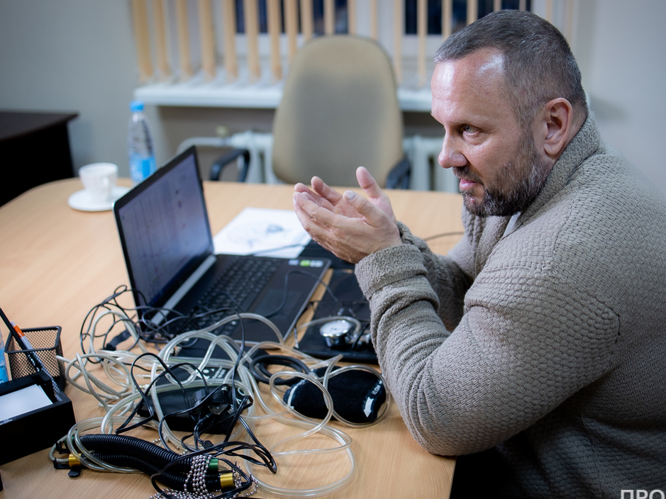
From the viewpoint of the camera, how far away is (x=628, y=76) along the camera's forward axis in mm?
2520

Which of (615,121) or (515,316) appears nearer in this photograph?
(515,316)

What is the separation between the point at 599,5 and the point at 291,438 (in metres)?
2.13

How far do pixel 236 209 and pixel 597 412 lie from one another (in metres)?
1.19

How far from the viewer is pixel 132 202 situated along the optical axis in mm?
1215

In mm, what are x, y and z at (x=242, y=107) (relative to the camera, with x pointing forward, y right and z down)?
(2887, -378, -593)

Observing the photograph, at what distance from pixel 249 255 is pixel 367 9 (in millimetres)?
1515

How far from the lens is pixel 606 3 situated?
2458 millimetres

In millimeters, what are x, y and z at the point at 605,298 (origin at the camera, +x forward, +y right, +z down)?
(851, 339, 61)

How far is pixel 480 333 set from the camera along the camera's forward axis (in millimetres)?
903

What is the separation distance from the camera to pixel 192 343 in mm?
1214

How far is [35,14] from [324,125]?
143cm

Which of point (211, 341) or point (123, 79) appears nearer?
point (211, 341)

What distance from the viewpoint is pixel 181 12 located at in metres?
2.76

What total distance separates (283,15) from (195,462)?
2.25 m

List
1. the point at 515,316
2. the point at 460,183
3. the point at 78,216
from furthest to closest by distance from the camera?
1. the point at 78,216
2. the point at 460,183
3. the point at 515,316

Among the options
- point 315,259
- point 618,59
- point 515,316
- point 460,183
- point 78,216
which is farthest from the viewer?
point 618,59

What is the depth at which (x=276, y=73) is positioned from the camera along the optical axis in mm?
2752

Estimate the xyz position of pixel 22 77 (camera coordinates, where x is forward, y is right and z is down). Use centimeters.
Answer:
(304, -135, -75)

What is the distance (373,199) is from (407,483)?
52 centimetres

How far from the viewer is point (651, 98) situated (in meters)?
2.53

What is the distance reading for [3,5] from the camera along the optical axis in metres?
2.93

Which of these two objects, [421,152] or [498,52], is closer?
[498,52]
